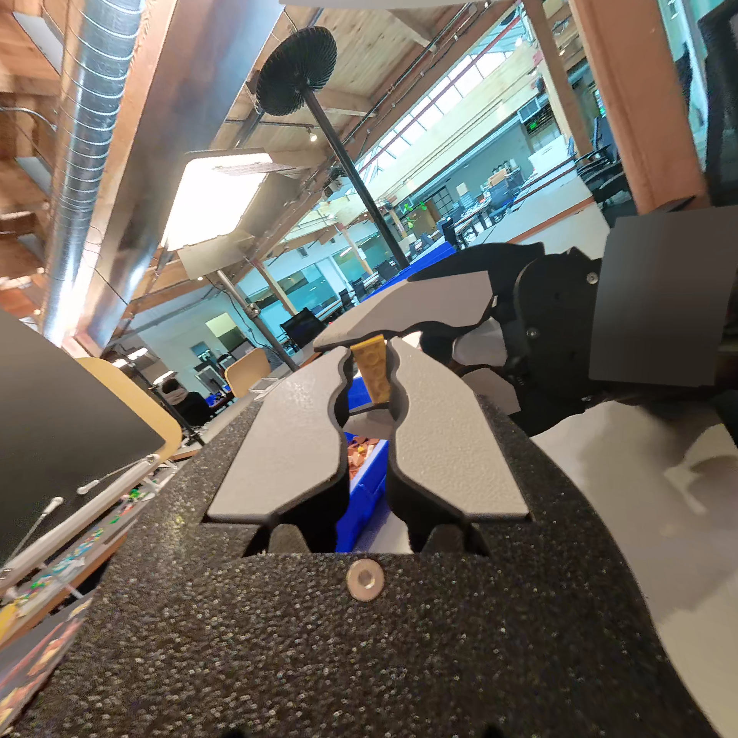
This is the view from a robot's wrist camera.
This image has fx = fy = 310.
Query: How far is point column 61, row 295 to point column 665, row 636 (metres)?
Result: 5.02 metres
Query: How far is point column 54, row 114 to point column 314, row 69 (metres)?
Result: 2.67 metres
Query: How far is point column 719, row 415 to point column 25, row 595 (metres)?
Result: 2.32 metres
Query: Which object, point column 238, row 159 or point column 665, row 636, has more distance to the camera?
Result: point column 238, row 159
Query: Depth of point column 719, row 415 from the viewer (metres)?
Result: 0.22 metres
